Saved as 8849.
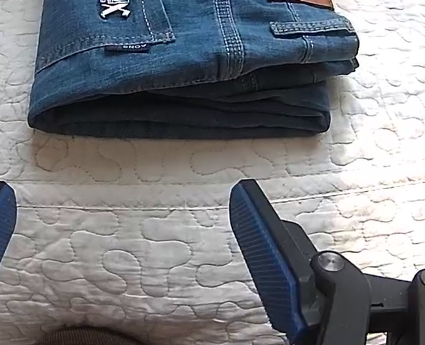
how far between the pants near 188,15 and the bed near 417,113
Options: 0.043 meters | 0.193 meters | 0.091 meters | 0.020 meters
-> 0.193 meters
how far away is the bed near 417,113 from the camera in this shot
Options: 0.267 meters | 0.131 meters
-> 0.267 meters
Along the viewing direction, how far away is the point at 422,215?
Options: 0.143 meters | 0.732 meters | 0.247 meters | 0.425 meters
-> 0.247 meters
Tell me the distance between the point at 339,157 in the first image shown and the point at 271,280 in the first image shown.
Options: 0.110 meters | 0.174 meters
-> 0.174 meters
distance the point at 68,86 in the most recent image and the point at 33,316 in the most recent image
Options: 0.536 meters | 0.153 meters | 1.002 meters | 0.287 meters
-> 0.153 meters
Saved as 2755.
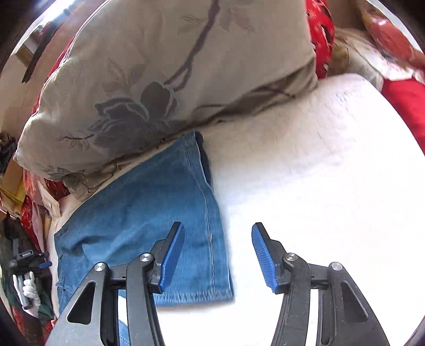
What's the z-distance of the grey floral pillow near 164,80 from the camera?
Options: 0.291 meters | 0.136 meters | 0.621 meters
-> 0.136 meters
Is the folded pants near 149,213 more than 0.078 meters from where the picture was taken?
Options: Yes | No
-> Yes
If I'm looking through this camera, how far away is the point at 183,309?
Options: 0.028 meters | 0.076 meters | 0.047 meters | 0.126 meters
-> 0.126 meters
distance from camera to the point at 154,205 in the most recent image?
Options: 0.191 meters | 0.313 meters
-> 0.191 meters
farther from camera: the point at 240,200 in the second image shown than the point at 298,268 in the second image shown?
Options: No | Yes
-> Yes
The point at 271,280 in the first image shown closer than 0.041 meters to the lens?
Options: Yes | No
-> No
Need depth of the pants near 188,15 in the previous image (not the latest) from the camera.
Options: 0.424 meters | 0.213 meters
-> 0.213 meters
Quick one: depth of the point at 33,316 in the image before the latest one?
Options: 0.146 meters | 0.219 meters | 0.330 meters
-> 0.219 meters
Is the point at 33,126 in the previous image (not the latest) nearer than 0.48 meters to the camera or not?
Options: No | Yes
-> Yes
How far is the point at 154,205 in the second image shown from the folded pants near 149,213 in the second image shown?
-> 0.012 meters
